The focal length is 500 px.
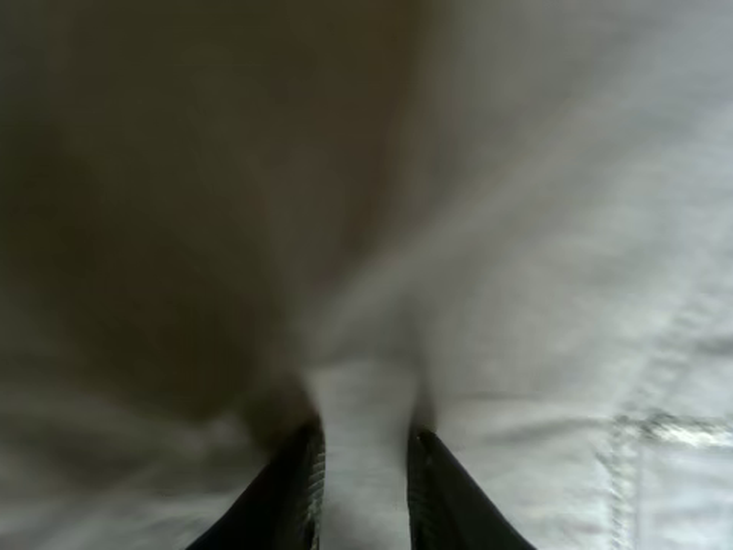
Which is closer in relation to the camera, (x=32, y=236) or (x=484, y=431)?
(x=32, y=236)

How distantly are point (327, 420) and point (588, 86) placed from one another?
8.7 cm

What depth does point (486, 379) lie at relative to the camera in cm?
11.6

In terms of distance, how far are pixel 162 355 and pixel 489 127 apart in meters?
0.077

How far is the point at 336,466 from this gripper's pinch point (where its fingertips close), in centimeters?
2.8

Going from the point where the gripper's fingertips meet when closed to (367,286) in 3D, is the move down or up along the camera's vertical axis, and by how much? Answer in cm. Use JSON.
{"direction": "up", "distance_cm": 3.2}

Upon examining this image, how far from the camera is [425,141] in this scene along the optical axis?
3.45 inches

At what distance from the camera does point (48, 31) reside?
7.3cm

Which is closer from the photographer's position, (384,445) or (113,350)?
(113,350)

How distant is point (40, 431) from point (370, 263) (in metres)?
0.080

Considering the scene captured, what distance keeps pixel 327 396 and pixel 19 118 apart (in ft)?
0.250

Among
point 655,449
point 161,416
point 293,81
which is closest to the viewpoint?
point 293,81

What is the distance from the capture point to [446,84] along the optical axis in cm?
8.4

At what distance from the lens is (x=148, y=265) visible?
0.296 ft

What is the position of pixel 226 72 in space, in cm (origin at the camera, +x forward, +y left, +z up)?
(7.8, 2.2, 3.2)

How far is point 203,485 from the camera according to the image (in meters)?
0.119

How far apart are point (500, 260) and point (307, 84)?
0.052 m

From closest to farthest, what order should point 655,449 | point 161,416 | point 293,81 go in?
point 293,81 → point 161,416 → point 655,449

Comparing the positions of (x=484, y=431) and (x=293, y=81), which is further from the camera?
(x=484, y=431)

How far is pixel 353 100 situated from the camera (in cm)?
8.2

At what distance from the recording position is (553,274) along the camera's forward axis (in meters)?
0.106

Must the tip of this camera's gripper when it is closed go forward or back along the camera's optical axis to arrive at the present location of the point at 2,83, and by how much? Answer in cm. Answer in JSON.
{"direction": "back", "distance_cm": 2.0}

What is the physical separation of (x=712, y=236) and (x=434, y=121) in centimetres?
7.1

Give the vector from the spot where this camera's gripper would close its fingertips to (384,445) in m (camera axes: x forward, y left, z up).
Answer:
(0.023, -0.005, -0.007)

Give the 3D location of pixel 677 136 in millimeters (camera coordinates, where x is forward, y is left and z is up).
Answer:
(96, -61, 27)

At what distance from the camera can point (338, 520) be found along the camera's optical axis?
0.426 feet

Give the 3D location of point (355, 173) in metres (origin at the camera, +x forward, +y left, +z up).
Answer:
(0.088, 0.002, 0.018)
